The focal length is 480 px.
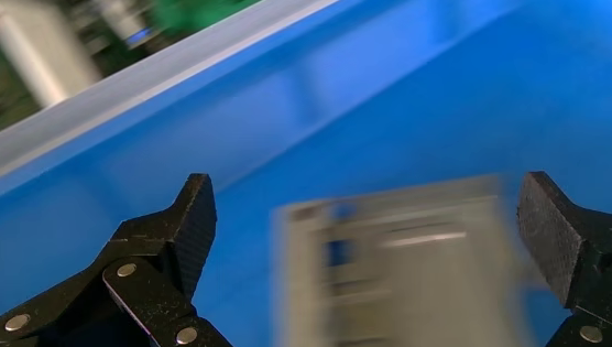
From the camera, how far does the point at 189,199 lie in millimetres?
138

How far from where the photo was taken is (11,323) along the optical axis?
3.84 inches

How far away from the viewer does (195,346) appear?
3.45 inches

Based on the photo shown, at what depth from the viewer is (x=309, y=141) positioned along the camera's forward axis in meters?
0.317

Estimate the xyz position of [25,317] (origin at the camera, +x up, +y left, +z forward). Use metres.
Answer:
(-0.029, 0.056, 0.099)

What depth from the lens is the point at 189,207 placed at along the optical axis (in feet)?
0.444

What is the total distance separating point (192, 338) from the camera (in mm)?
89

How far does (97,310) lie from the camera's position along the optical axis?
0.354ft

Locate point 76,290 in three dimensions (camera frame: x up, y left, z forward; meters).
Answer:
(-0.025, 0.049, 0.106)

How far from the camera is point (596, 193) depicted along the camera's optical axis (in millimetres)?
247

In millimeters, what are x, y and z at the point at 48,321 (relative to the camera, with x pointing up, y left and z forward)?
(-29, 50, 97)

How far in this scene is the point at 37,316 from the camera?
0.099 m
